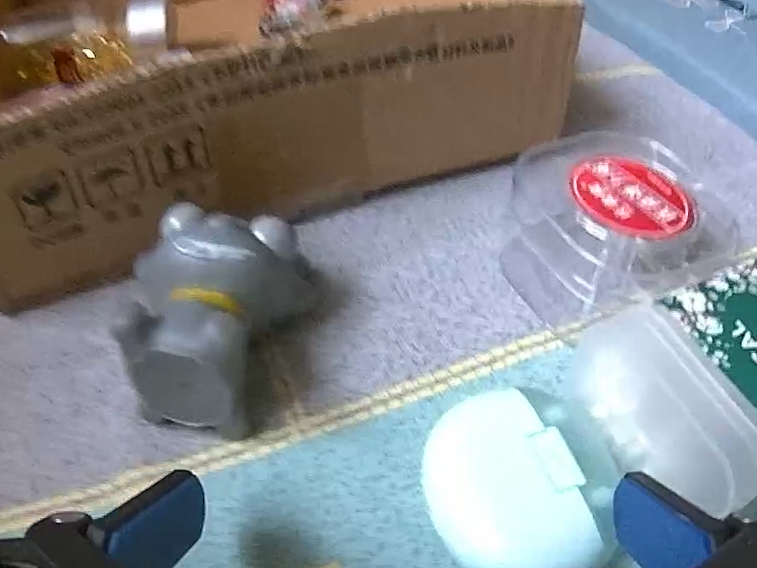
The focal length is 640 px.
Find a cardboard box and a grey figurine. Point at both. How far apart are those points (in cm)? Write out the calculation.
Cardboard box: at (442, 68), depth ≈ 21.7 cm
Grey figurine: at (220, 280), depth ≈ 17.6 cm
Difference across the image ≈ 10.4 cm
Depth difference = 21.7 - 17.6 = 4.1 cm
Straight-line distance = √(difference across the image² + depth difference²) = √(10.4² + 4.1²) = 11.2 cm
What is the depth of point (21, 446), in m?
0.174
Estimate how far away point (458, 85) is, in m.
0.227
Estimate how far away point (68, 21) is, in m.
0.263
